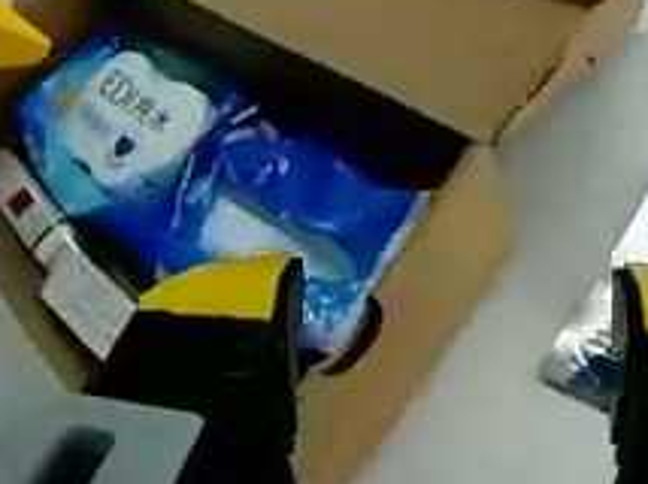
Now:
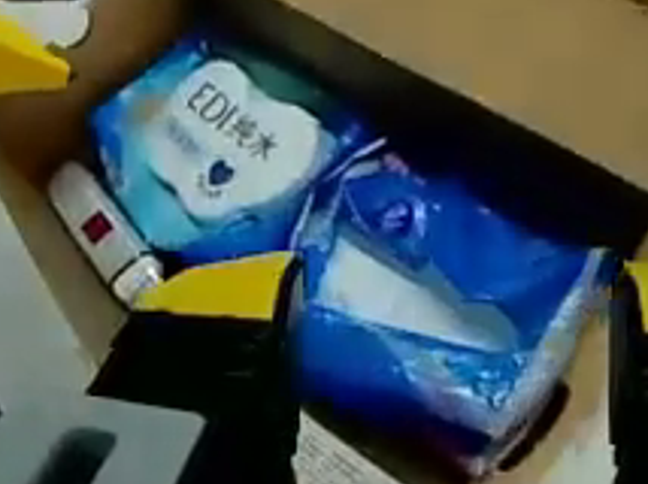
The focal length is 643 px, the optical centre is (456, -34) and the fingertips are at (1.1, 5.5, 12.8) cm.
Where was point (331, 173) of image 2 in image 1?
[211, 138]
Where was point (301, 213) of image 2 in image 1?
[185, 174]
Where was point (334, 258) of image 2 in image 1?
[213, 212]
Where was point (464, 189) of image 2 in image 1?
[320, 145]
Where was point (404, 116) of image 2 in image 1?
[272, 86]
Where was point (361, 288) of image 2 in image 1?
[232, 235]
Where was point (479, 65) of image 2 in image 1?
[344, 39]
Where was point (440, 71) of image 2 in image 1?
[309, 47]
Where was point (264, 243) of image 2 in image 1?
[159, 208]
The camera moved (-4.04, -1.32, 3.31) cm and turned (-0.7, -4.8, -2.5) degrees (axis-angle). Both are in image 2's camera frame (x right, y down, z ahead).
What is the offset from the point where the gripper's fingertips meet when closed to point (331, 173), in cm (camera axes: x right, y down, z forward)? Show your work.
In image 1: (211, 138)
Lens distortion: too large to triangulate
Depth ≈ 24.8 cm
Right of the camera ≈ -5.1 cm
Down from the camera ≈ 8.4 cm
From the fingertips = (right, down, depth) - fingertips = (-5.1, 8.4, 24.8) - (1.1, 5.5, 12.8) = (-6.2, 2.9, 12.0) cm
Between the fingers? no
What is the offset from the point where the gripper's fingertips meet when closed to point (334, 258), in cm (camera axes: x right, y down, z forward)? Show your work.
In image 1: (213, 212)
Lens distortion: noticeable, but triangulation still works here
With the camera's turn undone = (213, 212) rotated by (0.7, 4.8, 2.5) degrees = (264, 187)
Shift in y = 187 - 258 = -71 px
Pixels from centre = 187 - (-34) = 221 px
Depth = (focal length * move down - pixels from centre * move ahead) / shift = (643 * (-1.32) - 221 * 3.31) / (-71) = (-848.76 - 731.51) / (-71) = -1580.27 / (-71) = 22.3 cm
Right of the camera ≈ -4.6 cm
Down from the camera ≈ 11.1 cm
From the fingertips = (right, down, depth) - fingertips = (-4.6, 11.1, 22.3) - (1.1, 5.5, 12.8) = (-5.7, 5.6, 9.5) cm
Between the fingers? no
